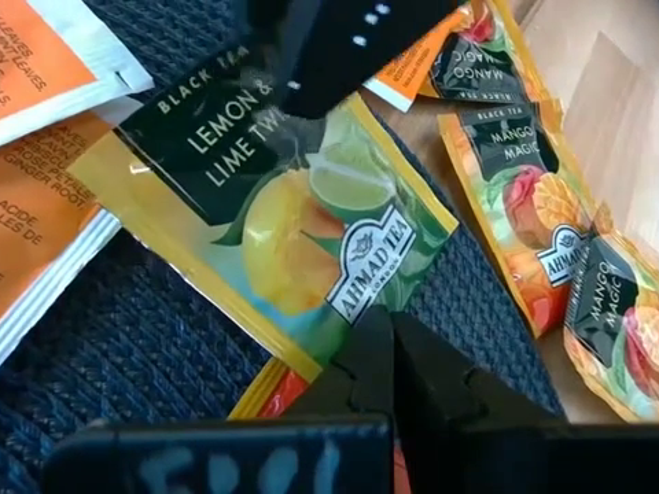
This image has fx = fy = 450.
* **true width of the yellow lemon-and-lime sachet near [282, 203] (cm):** 6.7
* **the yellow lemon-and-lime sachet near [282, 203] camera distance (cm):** 9.7
